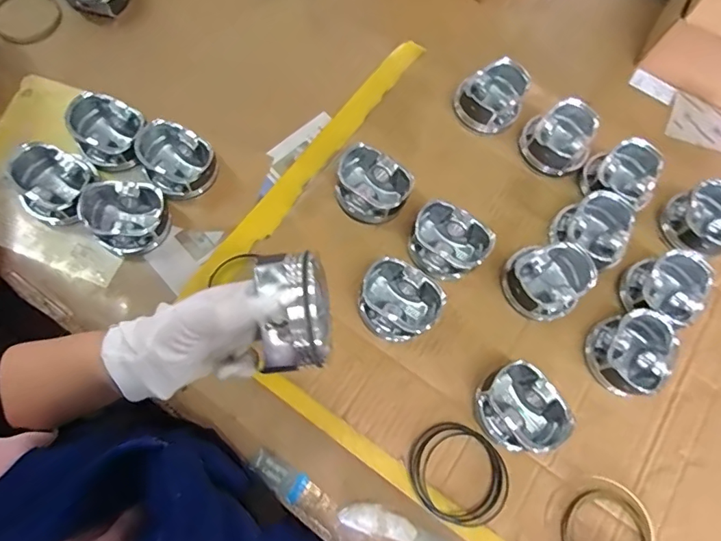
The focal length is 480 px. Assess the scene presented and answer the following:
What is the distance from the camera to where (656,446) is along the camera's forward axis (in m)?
0.530

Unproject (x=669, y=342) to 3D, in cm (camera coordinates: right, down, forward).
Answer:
(32.5, 7.6, 53.0)

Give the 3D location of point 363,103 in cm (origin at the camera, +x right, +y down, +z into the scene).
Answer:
(0.3, -21.8, 62.4)

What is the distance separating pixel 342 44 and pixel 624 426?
0.646 meters

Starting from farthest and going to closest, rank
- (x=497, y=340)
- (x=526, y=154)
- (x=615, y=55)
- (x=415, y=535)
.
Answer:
(x=615, y=55) > (x=526, y=154) > (x=497, y=340) > (x=415, y=535)

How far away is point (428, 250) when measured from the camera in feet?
1.768

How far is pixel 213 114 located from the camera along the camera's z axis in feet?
2.351

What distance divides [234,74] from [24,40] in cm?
26.8

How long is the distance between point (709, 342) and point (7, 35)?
3.045 ft

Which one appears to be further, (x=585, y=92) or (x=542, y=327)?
(x=585, y=92)

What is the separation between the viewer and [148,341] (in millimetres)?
283

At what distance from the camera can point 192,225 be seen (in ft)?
1.824

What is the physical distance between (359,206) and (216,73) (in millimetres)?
327

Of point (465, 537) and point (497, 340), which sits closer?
point (465, 537)

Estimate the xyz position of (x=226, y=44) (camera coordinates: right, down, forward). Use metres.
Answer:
(-0.192, -0.321, 0.666)

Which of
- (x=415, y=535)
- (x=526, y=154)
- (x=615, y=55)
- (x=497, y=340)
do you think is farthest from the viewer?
(x=615, y=55)

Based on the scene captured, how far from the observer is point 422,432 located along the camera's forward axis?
0.498 meters

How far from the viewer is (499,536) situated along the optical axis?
48.3 cm

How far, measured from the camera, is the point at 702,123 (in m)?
0.689

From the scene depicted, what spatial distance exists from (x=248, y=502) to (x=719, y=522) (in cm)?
47.5

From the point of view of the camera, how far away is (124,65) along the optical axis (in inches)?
25.10

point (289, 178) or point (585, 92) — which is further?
point (585, 92)

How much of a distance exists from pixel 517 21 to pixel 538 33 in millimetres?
41
